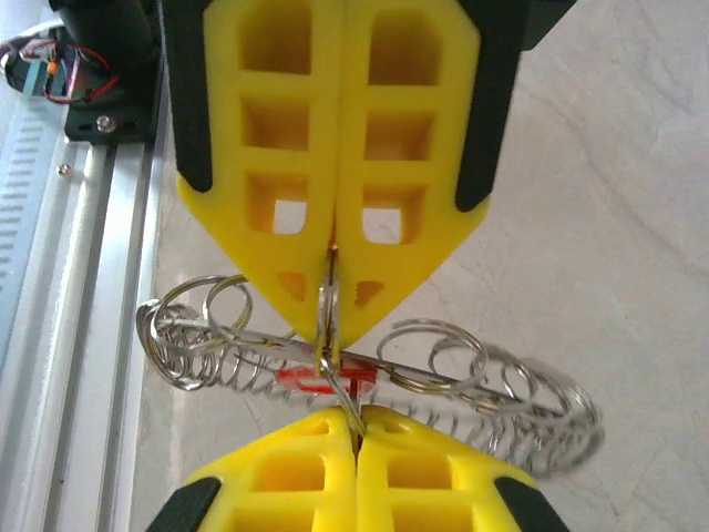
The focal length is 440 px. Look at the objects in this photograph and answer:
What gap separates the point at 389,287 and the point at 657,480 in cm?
28.9

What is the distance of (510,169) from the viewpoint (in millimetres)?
358

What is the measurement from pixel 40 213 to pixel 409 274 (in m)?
0.350

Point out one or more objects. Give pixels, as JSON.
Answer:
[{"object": "tiny key", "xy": [321, 380]}]

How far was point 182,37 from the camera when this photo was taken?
6.0 centimetres

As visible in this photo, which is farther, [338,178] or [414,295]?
[414,295]

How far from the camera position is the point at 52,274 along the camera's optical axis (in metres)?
0.303

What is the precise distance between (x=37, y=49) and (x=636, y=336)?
529 mm

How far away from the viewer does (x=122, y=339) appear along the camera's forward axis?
28.7 cm

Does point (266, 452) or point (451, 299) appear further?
point (451, 299)

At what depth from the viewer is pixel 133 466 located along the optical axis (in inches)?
10.07

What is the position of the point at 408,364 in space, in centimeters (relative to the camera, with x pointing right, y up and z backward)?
(3.9, -6.3, -28.7)

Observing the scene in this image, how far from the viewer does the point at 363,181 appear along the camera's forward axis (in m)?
0.068

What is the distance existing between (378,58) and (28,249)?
34.0 cm

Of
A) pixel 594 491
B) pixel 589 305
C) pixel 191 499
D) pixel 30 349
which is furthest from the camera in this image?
pixel 589 305

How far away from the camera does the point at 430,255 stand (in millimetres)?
73

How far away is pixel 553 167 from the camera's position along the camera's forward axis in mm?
360

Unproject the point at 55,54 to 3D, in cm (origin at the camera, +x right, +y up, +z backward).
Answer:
(-25.7, 18.6, -37.7)
